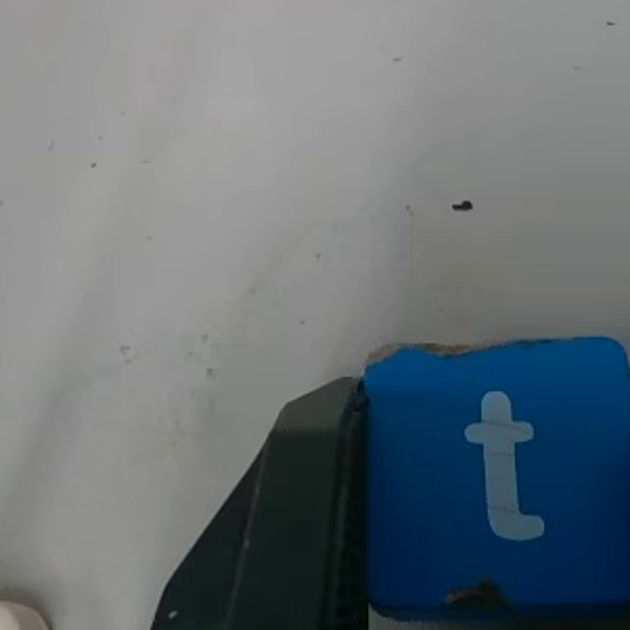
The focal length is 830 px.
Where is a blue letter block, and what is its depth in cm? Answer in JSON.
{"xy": [507, 476], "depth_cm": 8.6}
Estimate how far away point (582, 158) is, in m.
0.113
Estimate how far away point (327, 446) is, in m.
0.075
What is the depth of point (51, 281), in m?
0.119
